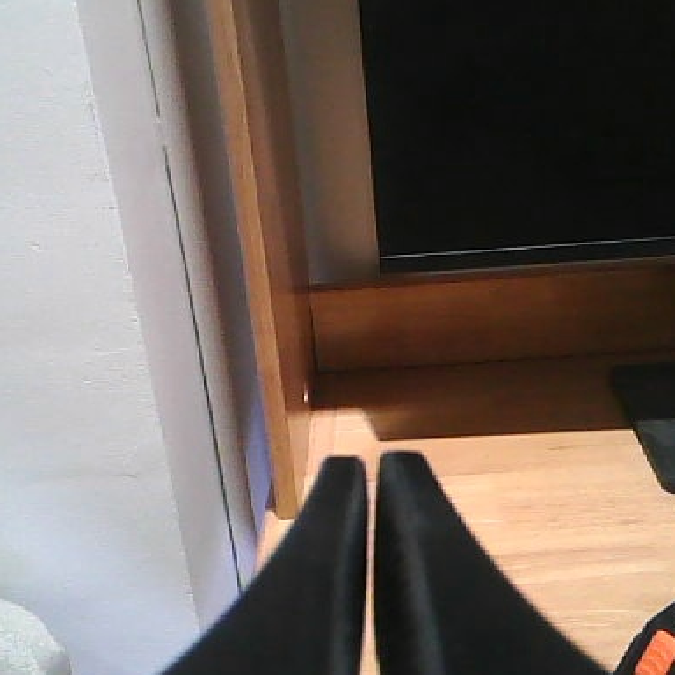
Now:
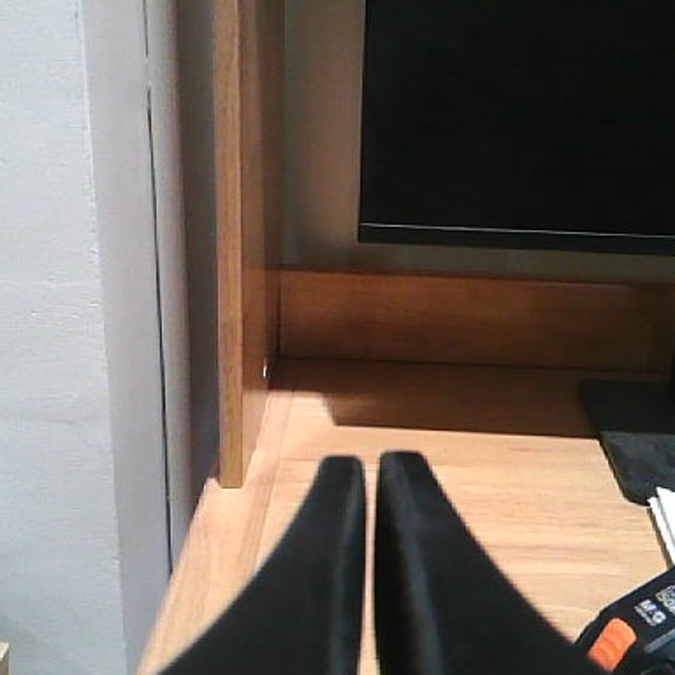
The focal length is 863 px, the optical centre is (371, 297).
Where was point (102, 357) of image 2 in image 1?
[154, 414]
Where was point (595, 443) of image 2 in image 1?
[630, 434]
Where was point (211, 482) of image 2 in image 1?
[269, 514]
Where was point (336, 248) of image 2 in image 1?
[361, 263]
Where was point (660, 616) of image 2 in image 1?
out of view
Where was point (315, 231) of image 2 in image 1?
[337, 248]
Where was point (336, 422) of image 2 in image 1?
[379, 438]
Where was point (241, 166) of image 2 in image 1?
[262, 223]
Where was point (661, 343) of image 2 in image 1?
out of view
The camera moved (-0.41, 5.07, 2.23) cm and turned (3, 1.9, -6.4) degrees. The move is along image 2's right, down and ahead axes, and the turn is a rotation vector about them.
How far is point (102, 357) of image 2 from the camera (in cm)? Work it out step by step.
Same point in image 1: (154, 414)
Lens distortion: small
Without the rotation = (154, 414) rotated by (-3, -1.9, 6.4) degrees = (107, 435)
Shift in y = 435 - 357 = 78 px
Pixels from centre = 435 - 297 = 138 px
Depth = (focal length * move down - pixels from centre * move ahead) / shift = (863 * 5.07 - 138 * 2.23) / 78 = (4375.41 - 307.74) / 78 = 4067.67 / 78 = 52.1 cm
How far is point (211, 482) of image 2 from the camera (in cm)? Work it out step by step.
Same point in image 1: (269, 514)
Lens distortion: small
Without the rotation = (269, 514) rotated by (-3, -1.9, 6.4) degrees = (212, 549)
Shift in y = 549 - 482 = 67 px
Pixels from centre = 549 - 297 = 252 px
Depth = (focal length * move down - pixels from centre * move ahead) / shift = (863 * 5.07 - 252 * 2.23) / 67 = (4375.41 - 561.96) / 67 = 3813.45 / 67 = 56.9 cm
